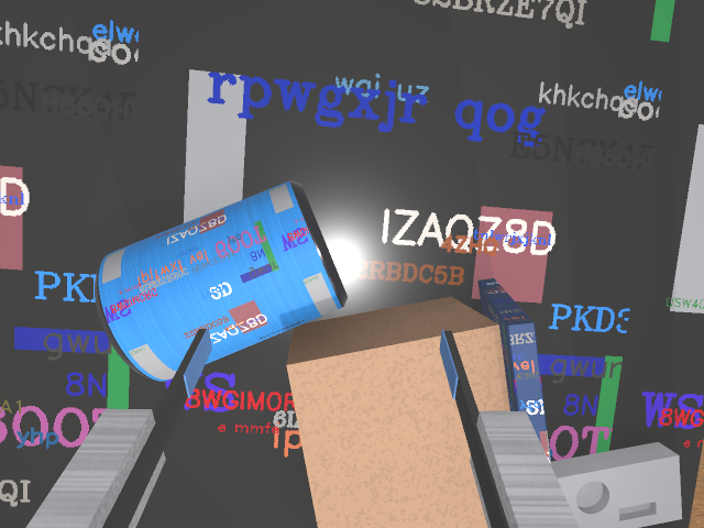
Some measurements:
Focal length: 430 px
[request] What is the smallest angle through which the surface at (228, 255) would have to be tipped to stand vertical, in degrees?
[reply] 69°
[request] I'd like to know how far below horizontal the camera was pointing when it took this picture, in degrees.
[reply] 82°
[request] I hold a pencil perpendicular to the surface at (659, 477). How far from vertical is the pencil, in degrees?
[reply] 0°
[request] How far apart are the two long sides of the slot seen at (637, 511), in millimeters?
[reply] 9 mm
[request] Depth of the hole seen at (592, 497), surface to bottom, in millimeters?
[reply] 7 mm
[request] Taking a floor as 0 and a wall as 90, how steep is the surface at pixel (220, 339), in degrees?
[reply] 39°
